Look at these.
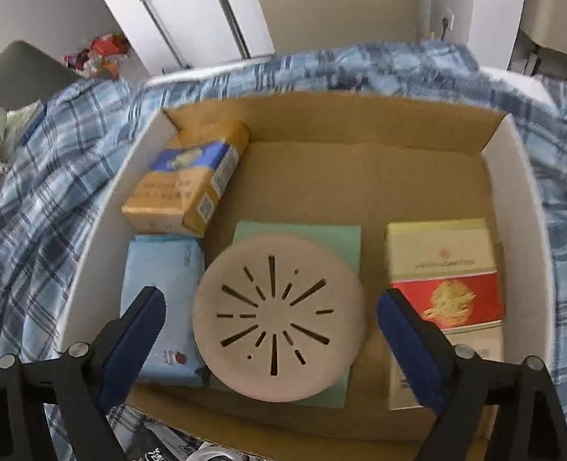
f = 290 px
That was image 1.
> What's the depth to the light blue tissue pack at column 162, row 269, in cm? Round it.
14 centimetres.
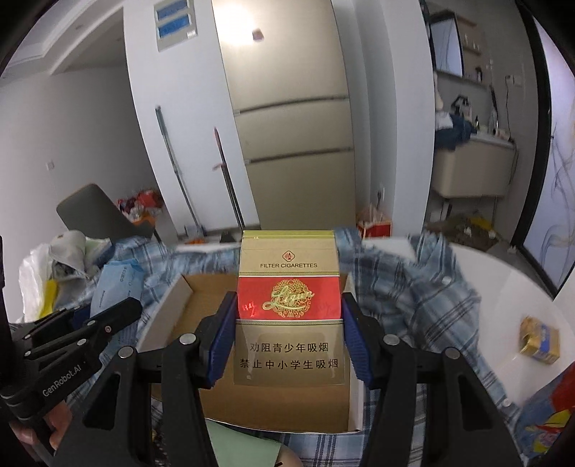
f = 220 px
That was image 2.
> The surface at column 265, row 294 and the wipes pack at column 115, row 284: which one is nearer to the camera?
The surface at column 265, row 294.
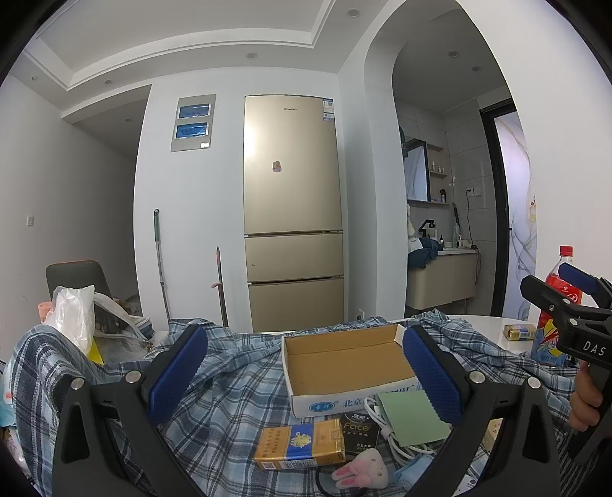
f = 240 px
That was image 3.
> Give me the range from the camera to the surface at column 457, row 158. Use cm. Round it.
187 centimetres.
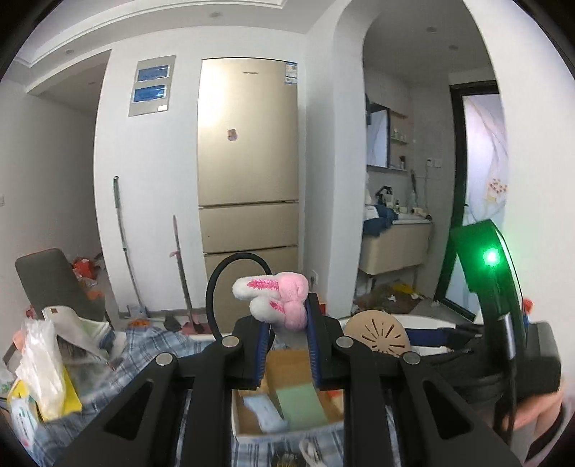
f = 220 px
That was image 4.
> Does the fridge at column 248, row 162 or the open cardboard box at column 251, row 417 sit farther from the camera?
The fridge.
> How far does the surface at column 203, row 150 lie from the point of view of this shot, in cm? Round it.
95 centimetres.
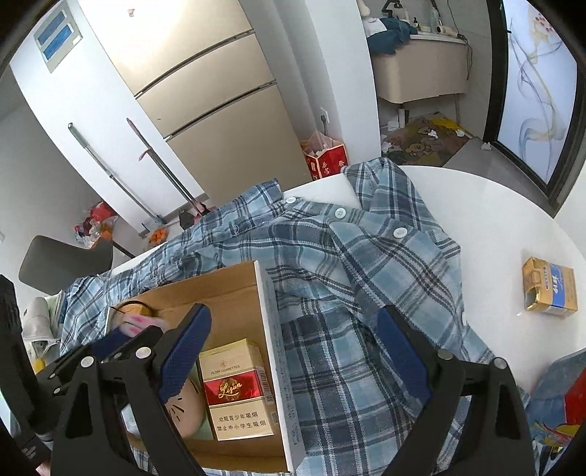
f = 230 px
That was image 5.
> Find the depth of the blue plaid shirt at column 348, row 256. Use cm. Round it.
17 centimetres.
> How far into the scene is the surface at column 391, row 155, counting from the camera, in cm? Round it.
132 centimetres.
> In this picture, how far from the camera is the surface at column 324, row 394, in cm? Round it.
15 centimetres.
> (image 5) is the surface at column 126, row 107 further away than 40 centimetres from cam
Yes.
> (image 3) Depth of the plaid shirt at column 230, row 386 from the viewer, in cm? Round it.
31 centimetres.
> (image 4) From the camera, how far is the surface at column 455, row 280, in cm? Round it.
162 centimetres.
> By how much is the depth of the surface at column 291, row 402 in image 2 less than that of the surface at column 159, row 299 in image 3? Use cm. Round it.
136 centimetres.
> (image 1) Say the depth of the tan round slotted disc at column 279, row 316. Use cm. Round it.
12 centimetres.
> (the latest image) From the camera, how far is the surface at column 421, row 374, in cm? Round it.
6 centimetres.
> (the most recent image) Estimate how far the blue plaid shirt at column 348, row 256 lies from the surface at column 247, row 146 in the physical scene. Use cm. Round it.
90 centimetres.
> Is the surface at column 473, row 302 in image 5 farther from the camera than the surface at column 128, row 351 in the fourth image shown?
No.
